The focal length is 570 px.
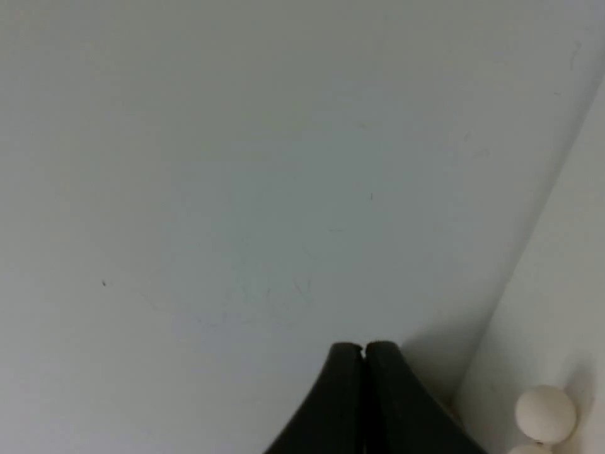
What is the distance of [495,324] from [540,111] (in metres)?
0.21

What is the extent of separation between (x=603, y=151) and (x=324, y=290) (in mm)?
303

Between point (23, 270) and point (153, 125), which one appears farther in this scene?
point (23, 270)

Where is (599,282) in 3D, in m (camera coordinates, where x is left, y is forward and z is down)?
(-0.216, 0.402, 0.040)

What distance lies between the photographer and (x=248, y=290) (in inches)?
24.04

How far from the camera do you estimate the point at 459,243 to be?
595 millimetres

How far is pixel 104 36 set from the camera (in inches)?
20.24

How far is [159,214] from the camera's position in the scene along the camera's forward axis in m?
0.57

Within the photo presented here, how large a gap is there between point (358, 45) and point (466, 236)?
0.23m

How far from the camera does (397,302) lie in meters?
0.62

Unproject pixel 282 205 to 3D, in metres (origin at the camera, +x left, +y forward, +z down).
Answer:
(0.020, 0.578, -0.022)

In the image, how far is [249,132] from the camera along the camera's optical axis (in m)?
0.55

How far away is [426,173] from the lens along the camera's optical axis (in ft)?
1.87

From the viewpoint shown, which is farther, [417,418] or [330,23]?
[330,23]

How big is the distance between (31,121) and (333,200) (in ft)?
0.94

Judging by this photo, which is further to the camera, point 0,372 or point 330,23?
point 0,372

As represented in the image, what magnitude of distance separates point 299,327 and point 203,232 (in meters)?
0.15

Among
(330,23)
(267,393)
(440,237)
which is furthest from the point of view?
(267,393)

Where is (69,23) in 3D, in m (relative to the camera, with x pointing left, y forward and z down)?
(0.197, 0.507, -0.172)

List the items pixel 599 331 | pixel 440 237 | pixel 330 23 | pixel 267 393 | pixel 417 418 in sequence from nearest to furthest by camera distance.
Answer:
pixel 417 418 → pixel 599 331 → pixel 330 23 → pixel 440 237 → pixel 267 393

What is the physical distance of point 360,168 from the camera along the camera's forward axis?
0.57 meters

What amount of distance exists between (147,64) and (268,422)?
1.343ft

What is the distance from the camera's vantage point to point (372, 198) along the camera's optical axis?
0.58 metres
